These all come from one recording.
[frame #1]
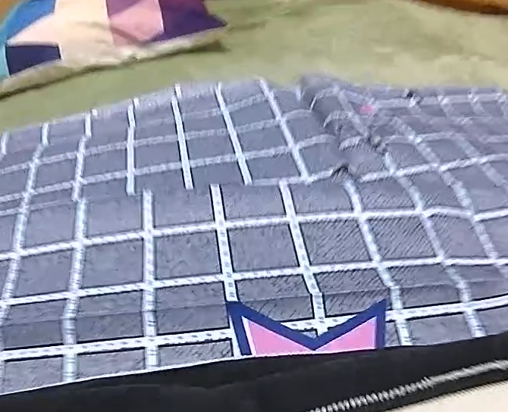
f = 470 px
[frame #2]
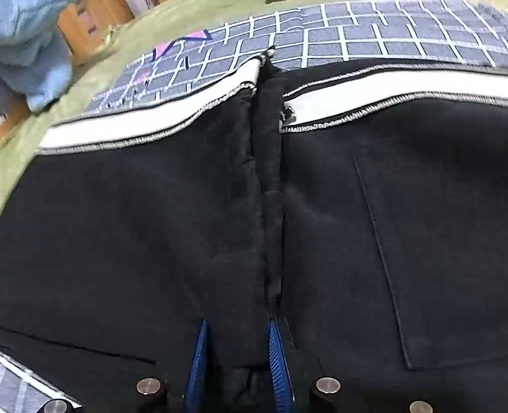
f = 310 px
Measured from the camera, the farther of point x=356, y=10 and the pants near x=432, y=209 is point x=356, y=10.
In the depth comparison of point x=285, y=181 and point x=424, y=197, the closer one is point x=424, y=197.
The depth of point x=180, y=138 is 21.0 centimeters.
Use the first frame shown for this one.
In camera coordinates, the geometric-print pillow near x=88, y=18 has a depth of 57.4 centimeters.
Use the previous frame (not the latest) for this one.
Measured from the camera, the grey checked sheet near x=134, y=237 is 27.2 centimeters away.
